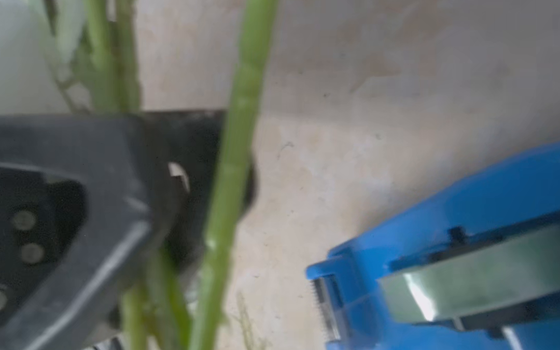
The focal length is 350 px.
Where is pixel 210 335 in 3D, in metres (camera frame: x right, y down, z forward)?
(-0.014, 0.030, 0.067)

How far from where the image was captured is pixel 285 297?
239 millimetres

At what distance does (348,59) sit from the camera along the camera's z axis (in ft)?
0.642

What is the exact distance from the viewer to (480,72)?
0.151 metres

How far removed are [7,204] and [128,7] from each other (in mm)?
53

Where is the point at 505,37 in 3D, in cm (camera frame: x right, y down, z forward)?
(7.8, -4.6, 14.5)

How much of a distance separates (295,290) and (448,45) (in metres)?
0.151

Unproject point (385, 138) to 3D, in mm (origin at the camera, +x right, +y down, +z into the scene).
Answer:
(48, -16, 181)

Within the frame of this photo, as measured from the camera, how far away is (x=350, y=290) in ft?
0.539

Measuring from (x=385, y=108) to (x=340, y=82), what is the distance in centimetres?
3.1

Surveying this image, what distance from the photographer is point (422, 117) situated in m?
0.167

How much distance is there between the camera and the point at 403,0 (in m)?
0.173

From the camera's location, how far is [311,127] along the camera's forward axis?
21.5cm

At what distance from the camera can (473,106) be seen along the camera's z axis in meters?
0.153

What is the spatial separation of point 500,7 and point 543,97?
0.035 meters

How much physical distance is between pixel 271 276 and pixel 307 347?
4.8 cm

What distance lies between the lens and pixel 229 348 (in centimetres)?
29.3

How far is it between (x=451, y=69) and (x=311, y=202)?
3.77 inches
